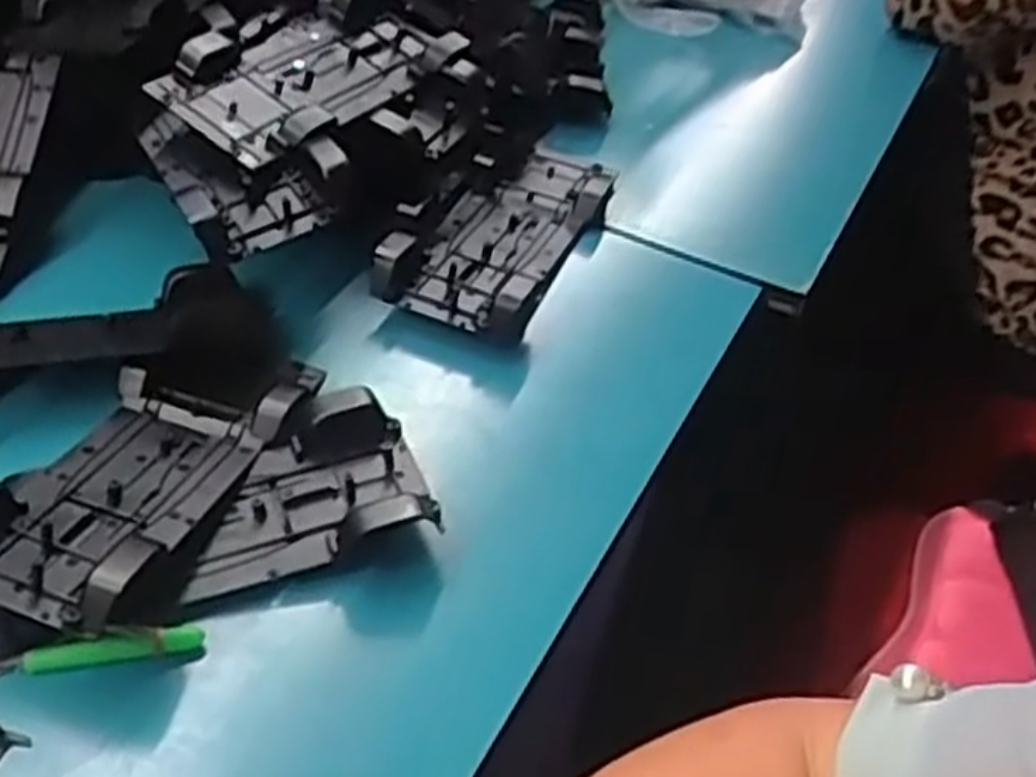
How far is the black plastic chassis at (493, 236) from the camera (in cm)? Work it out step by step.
Opposite edges: (543, 151), (438, 322)
True span ≈ 11.5 cm
Span in pixels = √((543 - 438)² + (322 - 151)²) = 201 px
Focal length ≈ 1120 px
Depth = focal length · true span / span in pixels = 1120 · 11.5 / 201 = 64.1 cm
